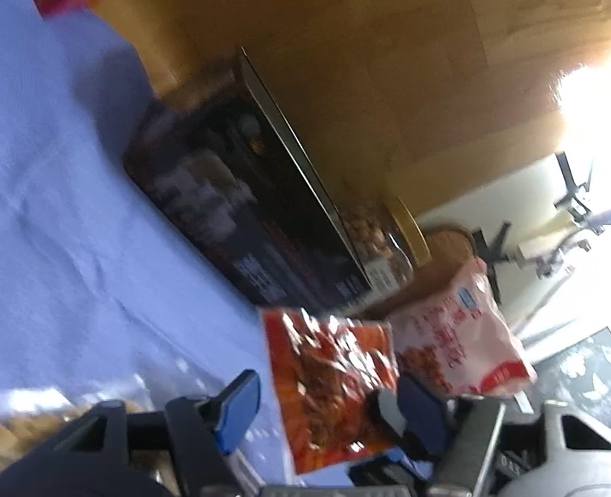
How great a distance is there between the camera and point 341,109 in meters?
0.384

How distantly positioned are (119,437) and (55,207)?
9.8cm

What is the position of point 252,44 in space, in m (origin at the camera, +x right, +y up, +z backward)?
(-0.052, 0.192, -0.326)

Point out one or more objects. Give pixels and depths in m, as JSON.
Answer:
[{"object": "wooden panel", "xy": [377, 61], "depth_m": 0.350}, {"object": "large black box", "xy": [231, 211], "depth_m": 0.232}, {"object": "wooden lid", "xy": [409, 232], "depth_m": 0.407}]

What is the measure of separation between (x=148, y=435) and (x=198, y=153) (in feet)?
0.514

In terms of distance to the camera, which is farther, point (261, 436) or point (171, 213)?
point (171, 213)

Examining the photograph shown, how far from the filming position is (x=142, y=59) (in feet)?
0.948

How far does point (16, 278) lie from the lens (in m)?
0.099

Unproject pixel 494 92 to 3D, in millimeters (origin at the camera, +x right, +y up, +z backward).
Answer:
(208, 182, -377)

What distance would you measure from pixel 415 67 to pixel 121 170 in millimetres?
302

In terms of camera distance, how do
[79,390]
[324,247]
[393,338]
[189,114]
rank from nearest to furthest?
[79,390], [189,114], [324,247], [393,338]

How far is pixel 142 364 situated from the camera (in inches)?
5.50

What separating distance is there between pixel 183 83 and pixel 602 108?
520 mm

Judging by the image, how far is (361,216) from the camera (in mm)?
431

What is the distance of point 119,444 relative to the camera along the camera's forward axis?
0.069 metres

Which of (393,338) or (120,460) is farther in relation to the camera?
(393,338)

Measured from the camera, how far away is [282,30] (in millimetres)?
321

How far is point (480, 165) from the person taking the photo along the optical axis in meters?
0.451
